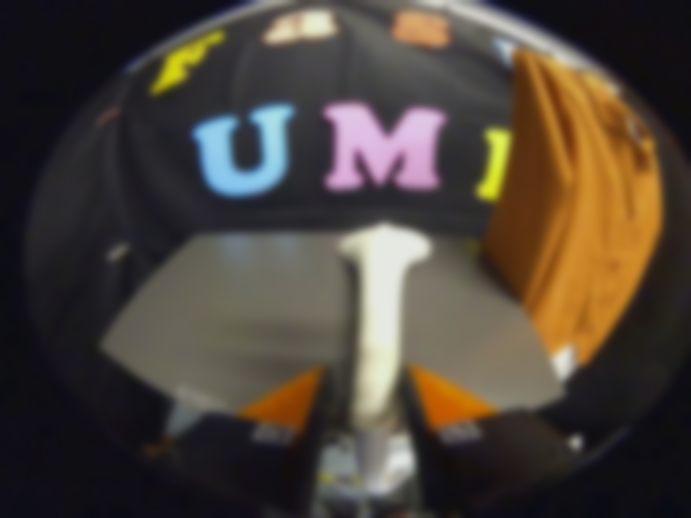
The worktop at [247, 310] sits 0.237 meters from the camera.
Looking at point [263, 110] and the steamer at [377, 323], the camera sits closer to the steamer at [377, 323].
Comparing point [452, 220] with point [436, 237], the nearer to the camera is point [436, 237].
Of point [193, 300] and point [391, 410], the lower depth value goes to point [391, 410].
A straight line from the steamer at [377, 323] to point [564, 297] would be 0.256 meters long.
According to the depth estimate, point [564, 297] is 0.203 meters from the camera.
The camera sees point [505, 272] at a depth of 0.264 meters.
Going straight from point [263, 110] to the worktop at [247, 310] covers 0.634 meters.
